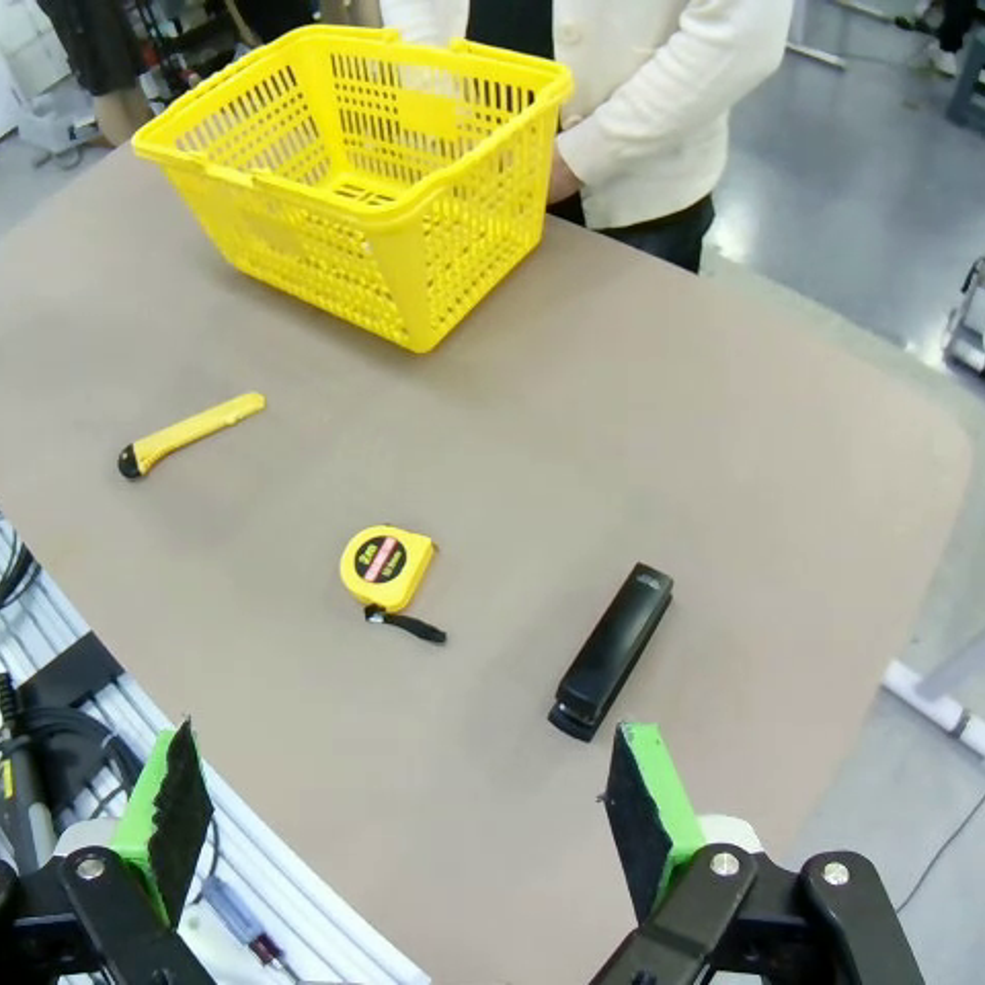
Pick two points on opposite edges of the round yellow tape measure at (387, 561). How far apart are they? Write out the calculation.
Actual span: about 7.2 cm
Opposite edges: (383, 527), (396, 624)
Span in the image = sqrt((396 - 383)^2 + (624 - 527)^2) = 98 px
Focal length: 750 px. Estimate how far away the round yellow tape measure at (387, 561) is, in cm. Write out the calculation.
Depth = focal length * actual span / span in the image = 750 * 7.2 / 98 = 55.1 cm
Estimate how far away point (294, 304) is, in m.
0.722
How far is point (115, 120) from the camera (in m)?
2.204
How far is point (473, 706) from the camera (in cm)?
48.5
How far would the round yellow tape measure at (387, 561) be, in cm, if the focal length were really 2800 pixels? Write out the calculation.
Depth = focal length * actual span / span in the image = 2800 * 7.2 / 98 = 205.7 cm
